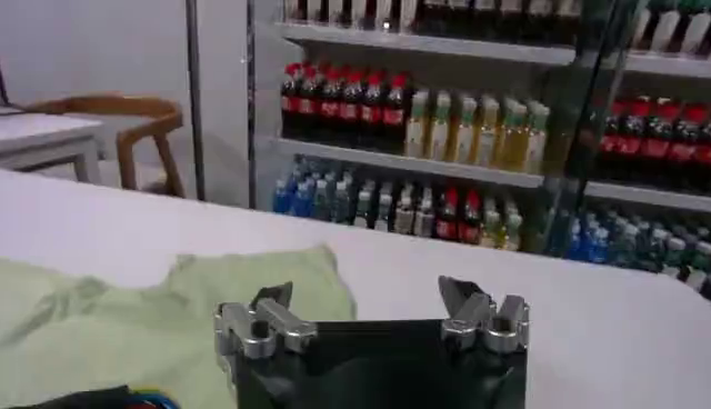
[request] In this picture, how far from the camera is the surface at (304, 302)? Round it. Tell me briefly.
[reply] Looks like 14 inches.
[request] Measure the surface at (508, 169) to the surface at (304, 302), straight line. Round it. Tell me briefly.
[reply] 38 inches
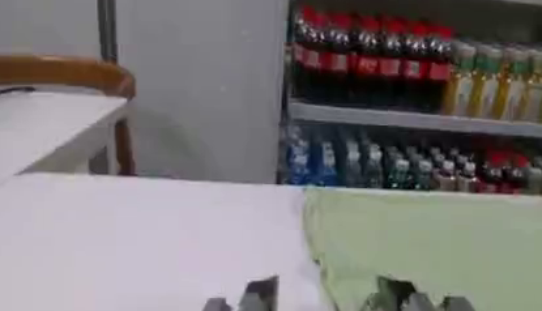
[request] In this picture, how far from the camera is the surface at (425, 147)? Round it. Tell me briefly.
[reply] Looks like 55 inches.
[request] Measure the surface at (432, 263) to the surface at (425, 147), straight line. Round it. Tell me briefly.
[reply] 45 inches
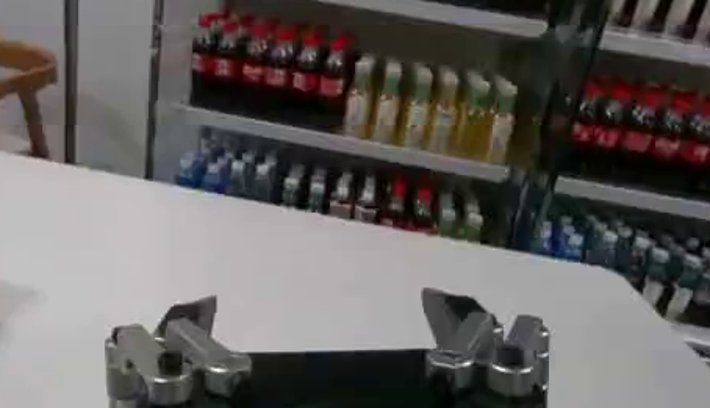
[request] In this picture, how far from the camera is the surface at (430, 8)? Round it. Tell me briefly.
[reply] Looks like 49 inches.
[request] Measure the surface at (355, 282) to the surface at (127, 241), straight line. Round it. Tell me briefly.
[reply] 9 inches
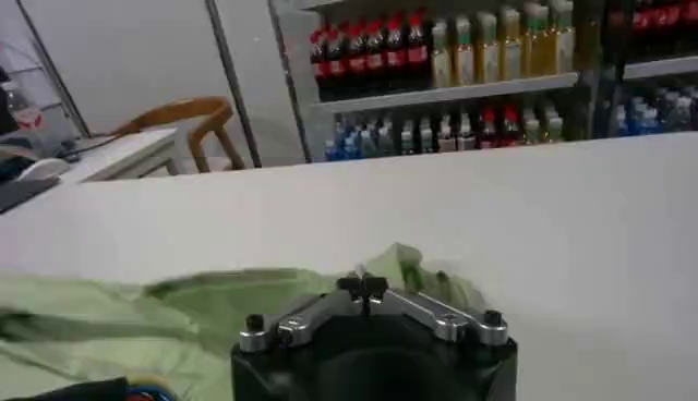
[request] In this picture, how far from the camera is the surface at (581, 52)? Round it. Tell me briefly.
[reply] Looks like 42 inches.
[request] Measure the surface at (489, 133) to the surface at (581, 52), straight line. Round it. Tell me briefly.
[reply] 14 inches
